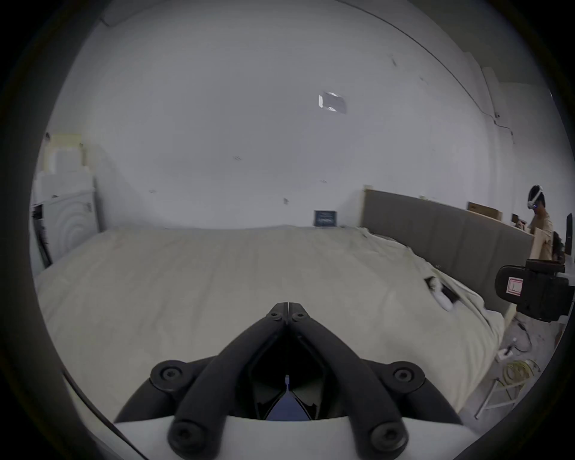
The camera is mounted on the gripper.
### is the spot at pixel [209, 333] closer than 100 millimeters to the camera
No

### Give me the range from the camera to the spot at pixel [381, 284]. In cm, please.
51.6 centimeters

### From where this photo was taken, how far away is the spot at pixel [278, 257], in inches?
27.9 inches

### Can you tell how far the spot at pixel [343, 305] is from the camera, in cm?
43.3 centimeters

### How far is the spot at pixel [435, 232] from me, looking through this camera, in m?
0.571 meters

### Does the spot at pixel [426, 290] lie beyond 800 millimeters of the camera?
No

